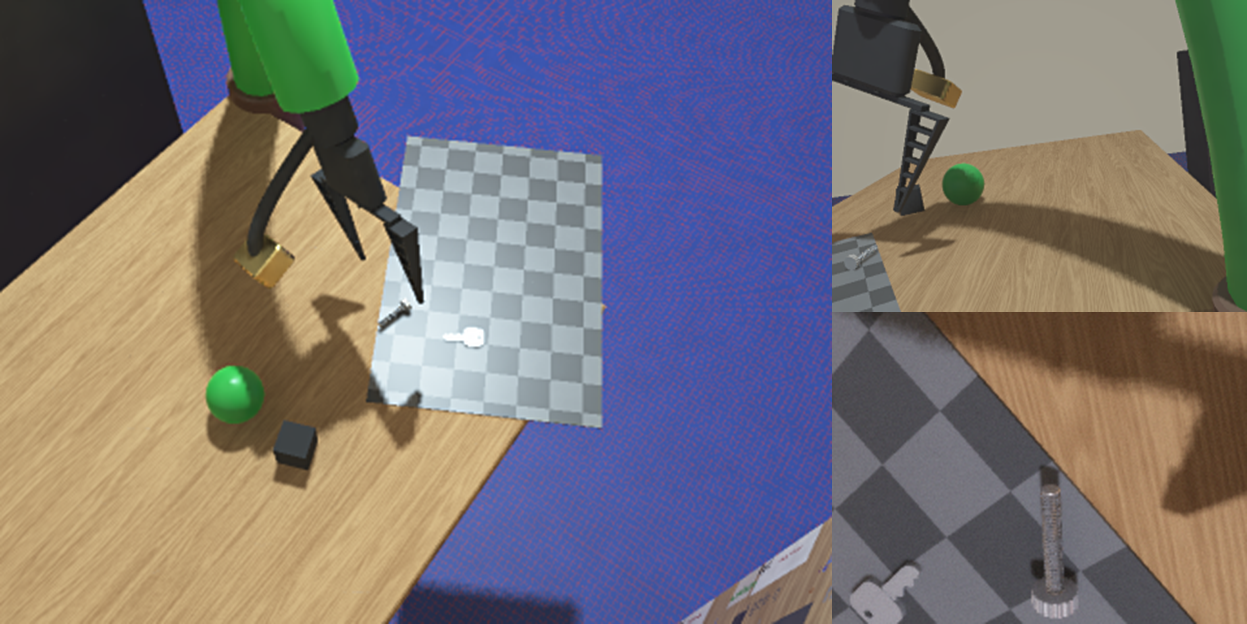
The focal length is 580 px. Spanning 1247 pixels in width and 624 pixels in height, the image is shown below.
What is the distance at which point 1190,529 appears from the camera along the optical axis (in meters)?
0.169

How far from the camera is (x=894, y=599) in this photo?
0.720 feet

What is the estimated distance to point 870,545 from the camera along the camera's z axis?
0.214 m

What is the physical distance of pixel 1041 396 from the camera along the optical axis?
0.165 metres

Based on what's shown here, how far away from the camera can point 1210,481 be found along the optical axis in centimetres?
16.1

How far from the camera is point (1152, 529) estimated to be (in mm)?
173

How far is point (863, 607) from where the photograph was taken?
227 millimetres

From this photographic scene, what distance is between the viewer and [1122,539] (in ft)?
0.582
